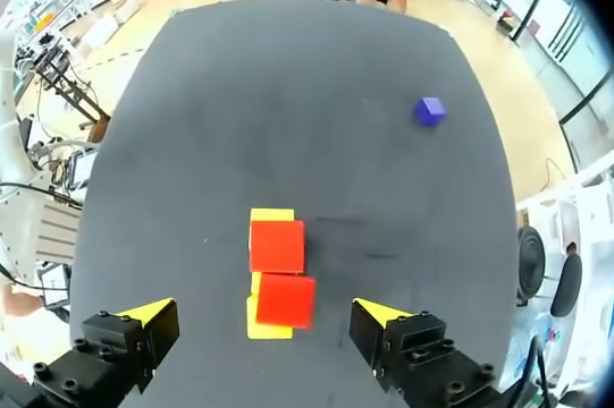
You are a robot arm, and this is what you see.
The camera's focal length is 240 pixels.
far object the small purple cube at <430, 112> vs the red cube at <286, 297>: The small purple cube.
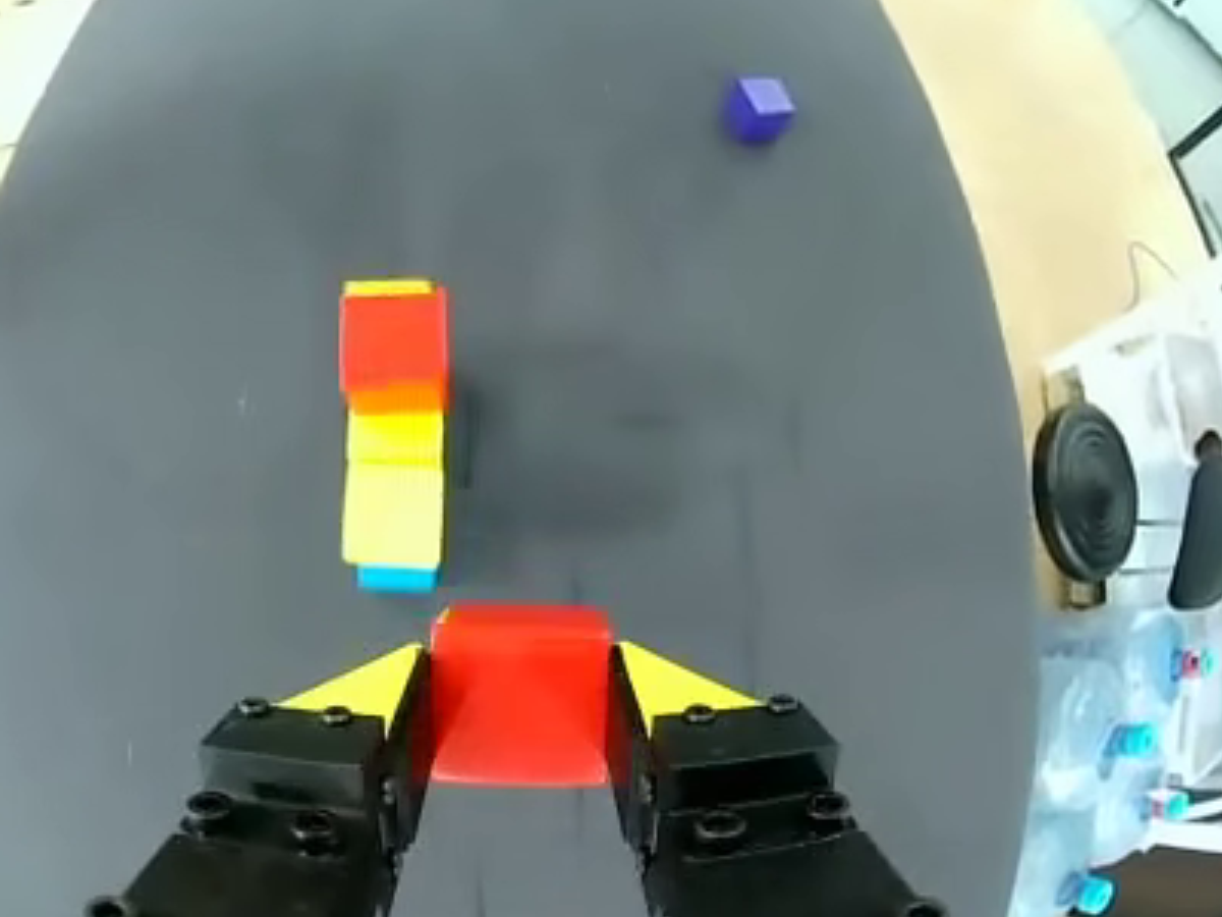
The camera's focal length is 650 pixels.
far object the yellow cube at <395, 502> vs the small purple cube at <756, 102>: The small purple cube.
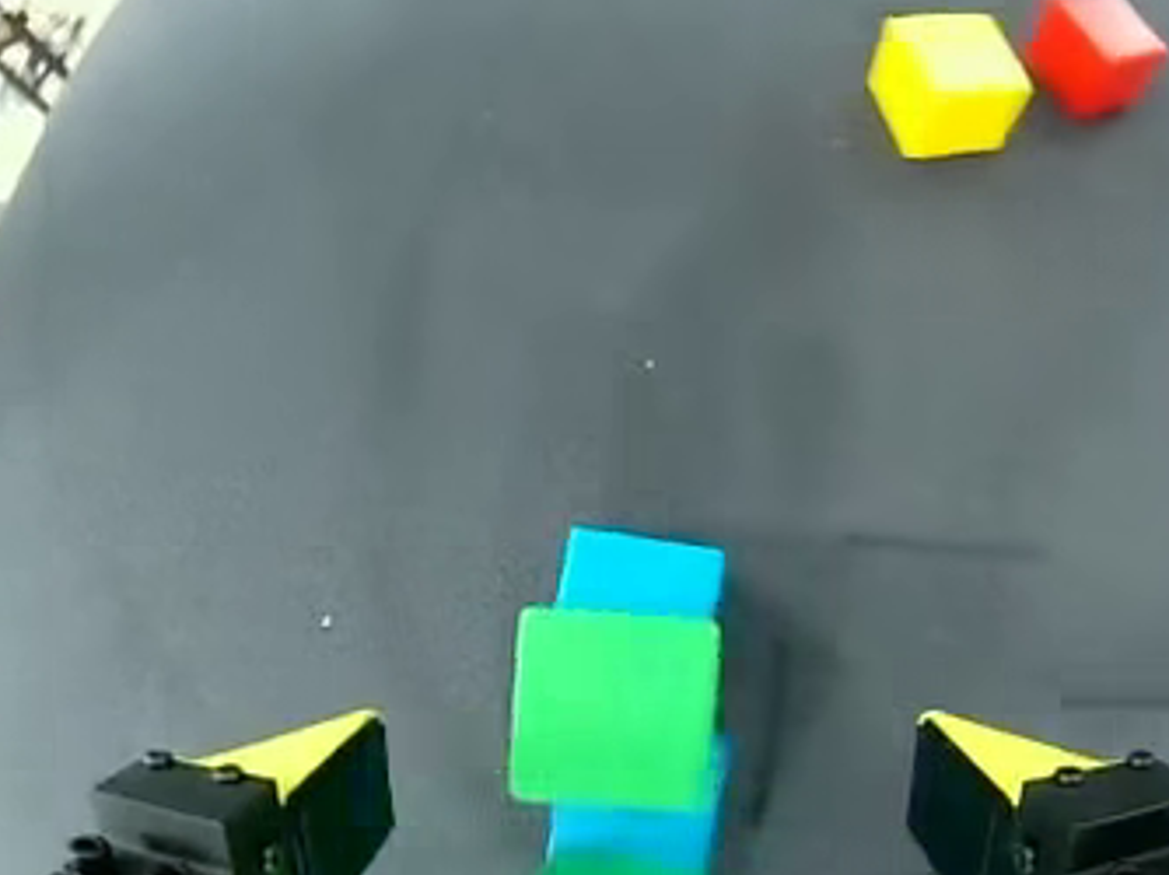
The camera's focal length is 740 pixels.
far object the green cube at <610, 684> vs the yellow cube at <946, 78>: The yellow cube.
